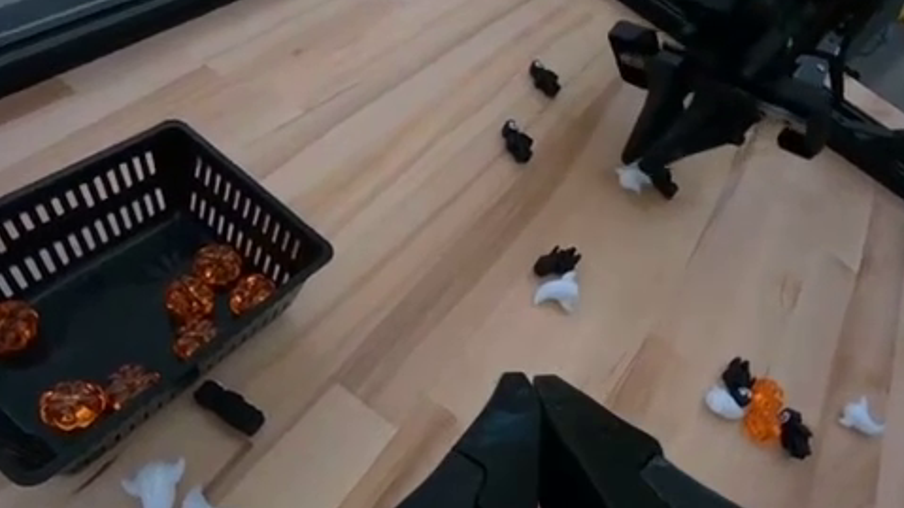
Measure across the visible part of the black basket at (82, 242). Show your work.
Actual size ≈ 11.3 cm
Edges: (21, 189), (176, 393)
Size in pixels = sqrt((176 - 21)^2 + (393 - 189)^2) = 256 px
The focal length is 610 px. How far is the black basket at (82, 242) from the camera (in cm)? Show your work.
Depth = focal length * actual size / size in pixels = 610 * 11.3 / 256 = 26.9 cm
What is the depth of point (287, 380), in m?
0.313
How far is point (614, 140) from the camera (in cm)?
51.5
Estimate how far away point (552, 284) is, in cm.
39.7
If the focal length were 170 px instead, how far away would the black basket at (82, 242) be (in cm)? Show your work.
Depth = focal length * actual size / size in pixels = 170 * 11.3 / 256 = 7.5 cm
